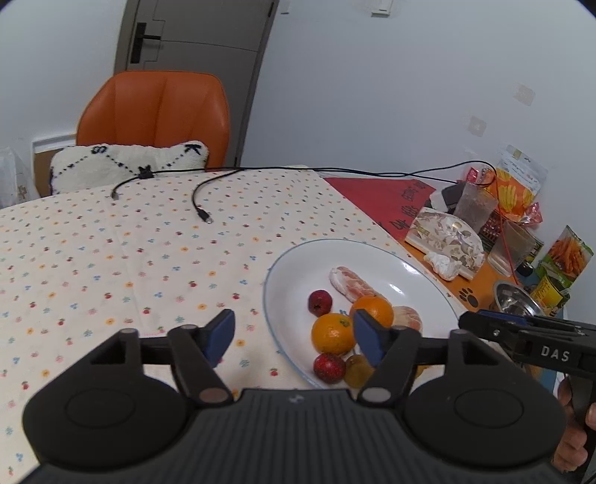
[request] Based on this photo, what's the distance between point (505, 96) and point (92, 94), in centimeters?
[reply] Approximately 178.6 cm
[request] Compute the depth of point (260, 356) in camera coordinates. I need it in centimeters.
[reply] Approximately 21.8 cm
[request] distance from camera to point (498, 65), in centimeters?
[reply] Approximately 52.2 cm
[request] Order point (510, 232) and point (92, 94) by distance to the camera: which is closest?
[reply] Point (510, 232)
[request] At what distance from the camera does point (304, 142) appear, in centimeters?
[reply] Approximately 129.7 cm
